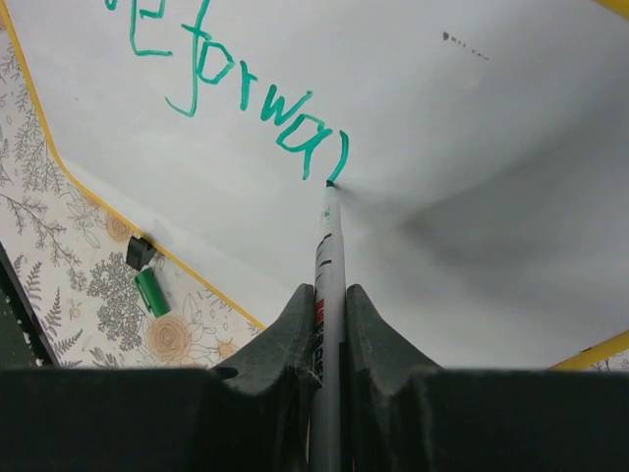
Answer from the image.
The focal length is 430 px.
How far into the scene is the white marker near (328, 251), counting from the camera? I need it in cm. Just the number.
14.8
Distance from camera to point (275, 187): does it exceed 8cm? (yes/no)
yes
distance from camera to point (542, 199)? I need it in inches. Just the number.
5.2
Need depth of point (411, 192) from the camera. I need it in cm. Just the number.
16.1
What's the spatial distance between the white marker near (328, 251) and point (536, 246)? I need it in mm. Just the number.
73
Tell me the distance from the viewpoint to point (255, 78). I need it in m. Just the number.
0.171
